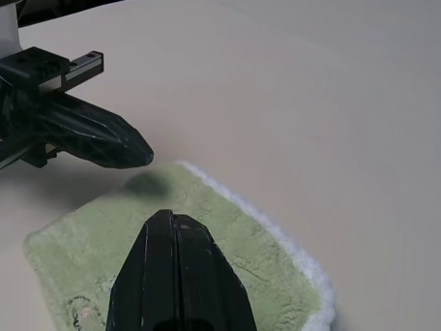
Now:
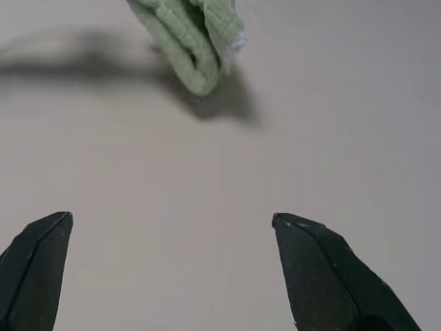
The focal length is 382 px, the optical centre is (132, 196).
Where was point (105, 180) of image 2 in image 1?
hidden
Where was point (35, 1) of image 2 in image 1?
hidden
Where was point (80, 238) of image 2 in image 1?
out of view
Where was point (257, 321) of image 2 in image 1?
out of view
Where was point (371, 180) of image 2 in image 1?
out of view
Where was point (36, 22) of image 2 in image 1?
hidden
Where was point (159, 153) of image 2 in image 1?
hidden
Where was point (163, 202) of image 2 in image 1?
hidden
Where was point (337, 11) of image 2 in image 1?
[394, 23]
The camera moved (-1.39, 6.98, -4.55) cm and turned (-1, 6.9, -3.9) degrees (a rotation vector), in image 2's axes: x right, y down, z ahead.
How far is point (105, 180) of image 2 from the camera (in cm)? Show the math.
In image 1: hidden, so can't triangulate
Depth ≈ 29.5 cm
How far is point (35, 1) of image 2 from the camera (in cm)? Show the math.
In image 1: hidden, so can't triangulate
Depth ≈ 55.9 cm
